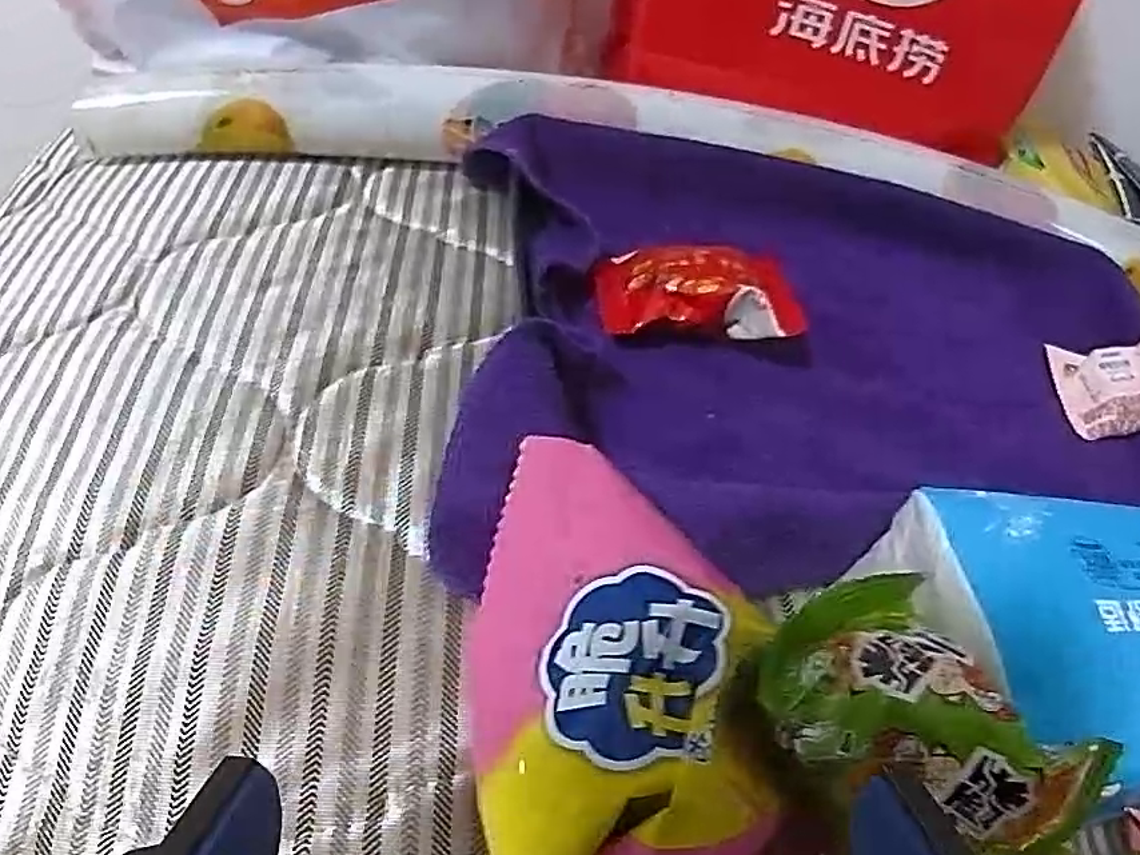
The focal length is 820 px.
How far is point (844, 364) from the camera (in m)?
0.299
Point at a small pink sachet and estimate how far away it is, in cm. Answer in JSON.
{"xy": [1117, 384], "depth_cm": 31.5}
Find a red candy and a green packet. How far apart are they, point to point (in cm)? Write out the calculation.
Red candy: pixel (697, 291), depth ~ 26.7 cm
Green packet: pixel (924, 711), depth ~ 13.6 cm
Difference in the image plane ~ 11.9 cm
Depth difference = 26.7 - 13.6 = 13.1 cm
Straight-line distance = sqrt(difference in the image plane**2 + depth difference**2) = sqrt(11.9**2 + 13.1**2) = 17.7 cm
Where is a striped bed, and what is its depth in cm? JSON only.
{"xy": [83, 511], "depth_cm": 20.9}
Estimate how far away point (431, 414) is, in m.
0.254
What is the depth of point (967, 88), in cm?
35.6
